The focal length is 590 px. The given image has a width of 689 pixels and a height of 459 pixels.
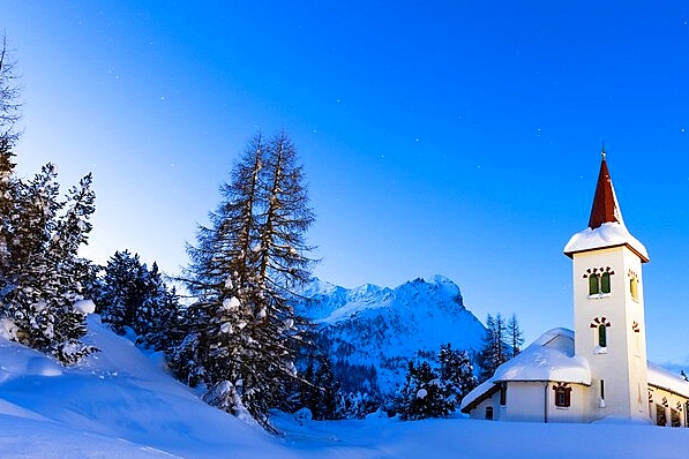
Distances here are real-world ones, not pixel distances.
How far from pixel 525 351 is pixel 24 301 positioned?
101 feet

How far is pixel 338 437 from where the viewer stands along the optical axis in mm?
27985

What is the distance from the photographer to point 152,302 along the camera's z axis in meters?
47.5

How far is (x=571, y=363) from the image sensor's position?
3736cm

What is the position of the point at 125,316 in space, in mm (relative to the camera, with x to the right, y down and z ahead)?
(-18220, 7227, 47486)

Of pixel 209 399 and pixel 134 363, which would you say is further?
pixel 134 363

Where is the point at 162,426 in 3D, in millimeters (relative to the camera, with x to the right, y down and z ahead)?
(-4962, 5282, 15875)

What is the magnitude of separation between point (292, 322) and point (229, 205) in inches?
223

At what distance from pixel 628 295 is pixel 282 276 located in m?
23.2

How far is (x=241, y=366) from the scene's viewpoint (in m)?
22.7

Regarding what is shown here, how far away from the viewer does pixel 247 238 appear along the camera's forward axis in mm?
24419

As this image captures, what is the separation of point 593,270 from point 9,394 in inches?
1355

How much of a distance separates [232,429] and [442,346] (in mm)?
41547

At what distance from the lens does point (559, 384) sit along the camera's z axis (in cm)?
3626

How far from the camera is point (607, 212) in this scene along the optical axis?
41236 millimetres

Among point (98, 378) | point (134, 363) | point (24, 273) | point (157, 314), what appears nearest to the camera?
point (98, 378)

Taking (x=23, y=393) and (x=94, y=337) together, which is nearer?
(x=23, y=393)

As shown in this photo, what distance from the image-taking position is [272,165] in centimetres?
2532

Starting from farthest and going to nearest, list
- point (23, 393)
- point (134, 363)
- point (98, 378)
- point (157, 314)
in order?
point (157, 314)
point (134, 363)
point (98, 378)
point (23, 393)

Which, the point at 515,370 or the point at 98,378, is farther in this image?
the point at 515,370

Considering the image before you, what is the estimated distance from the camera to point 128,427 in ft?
49.6

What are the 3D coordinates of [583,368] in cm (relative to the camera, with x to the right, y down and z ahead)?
(1351, 787, 3703)

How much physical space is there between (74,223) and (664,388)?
122 feet
